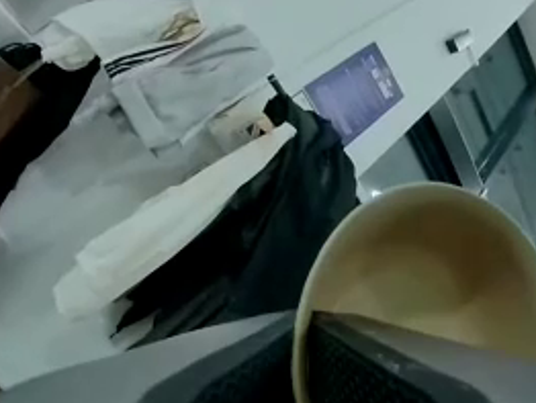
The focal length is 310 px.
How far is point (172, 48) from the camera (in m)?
0.689
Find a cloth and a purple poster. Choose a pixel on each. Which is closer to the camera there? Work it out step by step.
Cloth: at (166, 221), depth ≈ 58.7 cm
Purple poster: at (354, 91), depth ≈ 127.9 cm
Compare the depths: 58.7 < 127.9
Closer to the camera: cloth
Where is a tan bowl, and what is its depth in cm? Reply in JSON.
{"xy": [430, 258], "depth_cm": 13.4}
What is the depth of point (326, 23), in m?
1.231
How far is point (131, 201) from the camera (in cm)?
91.6
